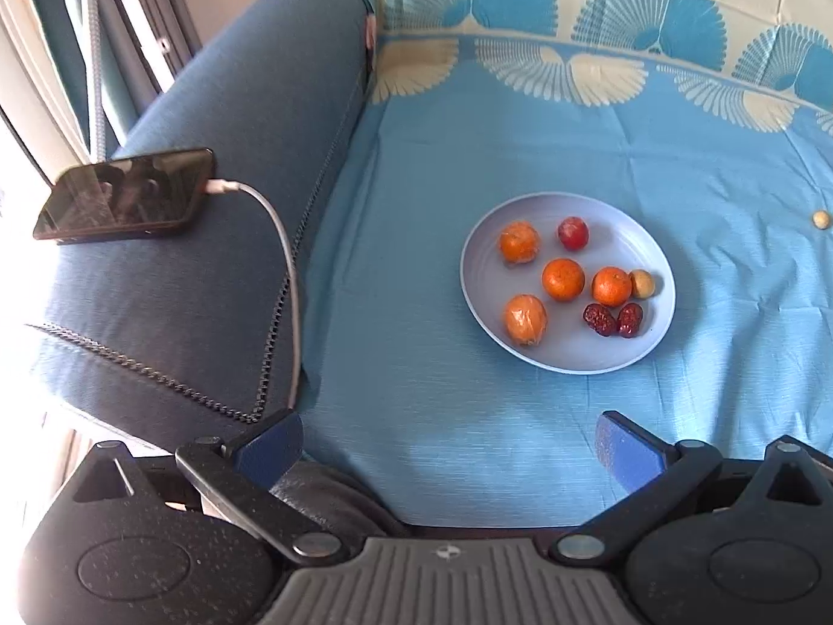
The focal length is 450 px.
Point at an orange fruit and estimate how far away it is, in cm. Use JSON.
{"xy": [563, 279], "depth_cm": 37.5}
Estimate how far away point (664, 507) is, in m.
0.069
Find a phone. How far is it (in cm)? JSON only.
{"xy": [154, 192], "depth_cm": 25.7}
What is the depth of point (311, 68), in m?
0.422
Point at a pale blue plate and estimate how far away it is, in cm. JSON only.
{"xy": [570, 348], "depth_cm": 36.6}
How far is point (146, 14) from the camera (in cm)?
49.8
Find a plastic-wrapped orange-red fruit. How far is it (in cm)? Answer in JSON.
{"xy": [526, 317], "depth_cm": 35.2}
